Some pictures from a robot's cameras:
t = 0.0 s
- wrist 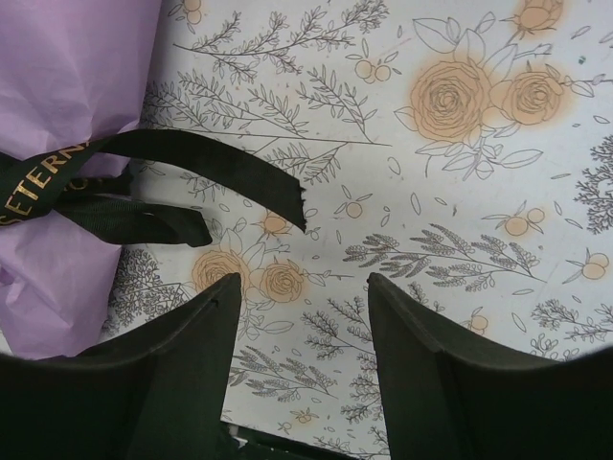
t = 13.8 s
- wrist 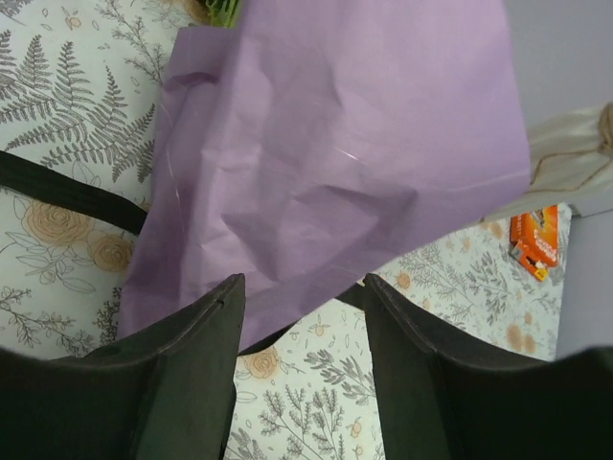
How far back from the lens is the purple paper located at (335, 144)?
It's 17.7cm away.
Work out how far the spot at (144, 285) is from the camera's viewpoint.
Looks like 24.4cm.
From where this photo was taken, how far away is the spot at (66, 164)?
That's 26.6cm.
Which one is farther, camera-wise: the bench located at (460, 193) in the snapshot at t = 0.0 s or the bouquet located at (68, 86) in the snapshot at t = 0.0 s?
The bench is further away.
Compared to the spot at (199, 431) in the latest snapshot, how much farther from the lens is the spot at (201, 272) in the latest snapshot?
The gap is 10.9cm.
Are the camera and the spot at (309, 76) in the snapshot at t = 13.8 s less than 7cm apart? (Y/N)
N.
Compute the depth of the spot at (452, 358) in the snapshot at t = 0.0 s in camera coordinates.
The camera is 6.9cm from the spot at (452, 358) in the snapshot at t = 0.0 s.
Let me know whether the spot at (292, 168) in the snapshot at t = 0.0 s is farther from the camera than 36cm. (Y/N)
N.
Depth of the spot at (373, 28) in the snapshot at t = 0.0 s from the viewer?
Estimated at 19.7cm.
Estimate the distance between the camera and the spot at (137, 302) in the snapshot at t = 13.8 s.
About 24.3cm from the camera.
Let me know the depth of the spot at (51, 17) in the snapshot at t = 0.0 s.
15.7cm.
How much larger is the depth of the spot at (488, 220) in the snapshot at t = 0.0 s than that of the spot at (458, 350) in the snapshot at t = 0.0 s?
It's 13.2cm farther away.
